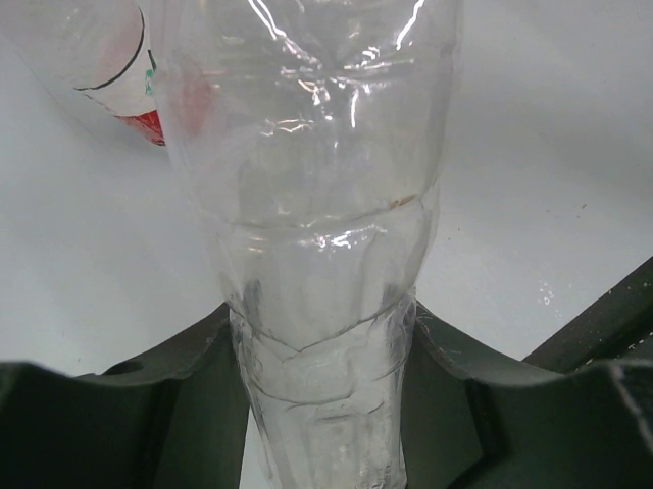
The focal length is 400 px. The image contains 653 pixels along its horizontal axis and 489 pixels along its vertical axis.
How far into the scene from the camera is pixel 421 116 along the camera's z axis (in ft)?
1.066

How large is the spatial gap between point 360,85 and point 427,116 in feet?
0.197

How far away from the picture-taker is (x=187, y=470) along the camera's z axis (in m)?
0.075

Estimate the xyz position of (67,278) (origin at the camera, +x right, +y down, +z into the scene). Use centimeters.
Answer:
(-23.4, 2.8, 35.2)

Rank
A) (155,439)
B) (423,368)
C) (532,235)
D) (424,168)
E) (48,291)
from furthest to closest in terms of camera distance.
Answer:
(48,291) → (424,168) → (532,235) → (423,368) → (155,439)

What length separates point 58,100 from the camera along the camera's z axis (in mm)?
382

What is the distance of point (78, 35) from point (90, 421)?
0.717 ft

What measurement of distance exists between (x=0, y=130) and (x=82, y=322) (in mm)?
215

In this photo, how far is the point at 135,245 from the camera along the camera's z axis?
1.135ft

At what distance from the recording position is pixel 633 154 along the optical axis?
290 millimetres

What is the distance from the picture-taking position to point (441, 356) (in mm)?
84

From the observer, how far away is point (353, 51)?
31.0 cm

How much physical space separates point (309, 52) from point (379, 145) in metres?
0.088

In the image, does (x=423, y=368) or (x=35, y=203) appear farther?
(x=35, y=203)

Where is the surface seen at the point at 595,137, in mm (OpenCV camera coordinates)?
(199, -83, 296)

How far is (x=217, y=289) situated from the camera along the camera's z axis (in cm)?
32.8

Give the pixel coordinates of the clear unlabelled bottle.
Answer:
(321, 256)

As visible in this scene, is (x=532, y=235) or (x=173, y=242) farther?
(x=173, y=242)
